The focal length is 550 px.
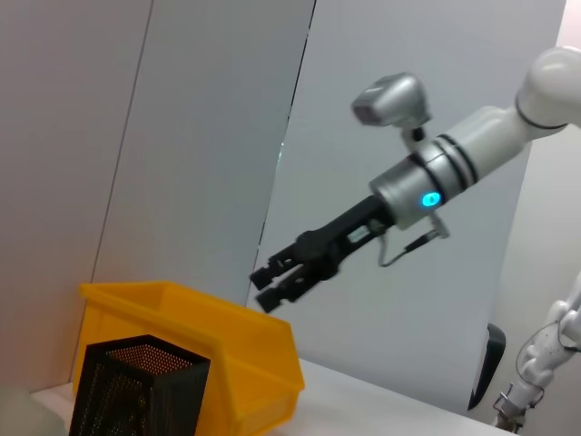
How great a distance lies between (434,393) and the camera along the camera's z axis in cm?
89.2

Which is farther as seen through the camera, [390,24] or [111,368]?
[390,24]

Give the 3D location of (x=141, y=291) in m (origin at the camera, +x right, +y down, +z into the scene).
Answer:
(-0.167, 0.083, 0.649)

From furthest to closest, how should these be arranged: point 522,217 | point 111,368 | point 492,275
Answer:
point 522,217
point 492,275
point 111,368

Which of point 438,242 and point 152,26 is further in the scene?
point 438,242

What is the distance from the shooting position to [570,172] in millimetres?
2378

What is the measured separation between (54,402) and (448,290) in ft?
1.961

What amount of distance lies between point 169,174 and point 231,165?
151mm

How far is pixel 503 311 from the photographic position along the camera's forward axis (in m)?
2.449

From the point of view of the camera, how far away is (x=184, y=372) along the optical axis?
0.432 m

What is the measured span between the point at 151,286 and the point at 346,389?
34.7 centimetres

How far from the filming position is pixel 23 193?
51.6 centimetres

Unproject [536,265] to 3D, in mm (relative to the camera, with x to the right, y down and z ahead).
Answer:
(1087, 196, 2411)

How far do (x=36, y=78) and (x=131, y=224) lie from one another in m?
0.210

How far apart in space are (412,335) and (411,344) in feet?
0.048

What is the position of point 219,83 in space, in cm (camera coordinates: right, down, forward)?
(-8.9, -18.8, 75.8)

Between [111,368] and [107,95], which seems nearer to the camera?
[111,368]

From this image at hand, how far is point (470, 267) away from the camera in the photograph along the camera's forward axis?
34.76 inches

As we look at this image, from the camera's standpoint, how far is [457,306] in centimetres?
88.7

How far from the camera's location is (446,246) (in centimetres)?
89.4

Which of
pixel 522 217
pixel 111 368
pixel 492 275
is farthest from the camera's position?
pixel 522 217

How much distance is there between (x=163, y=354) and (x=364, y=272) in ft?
1.665

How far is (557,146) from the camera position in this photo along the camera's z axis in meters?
2.400
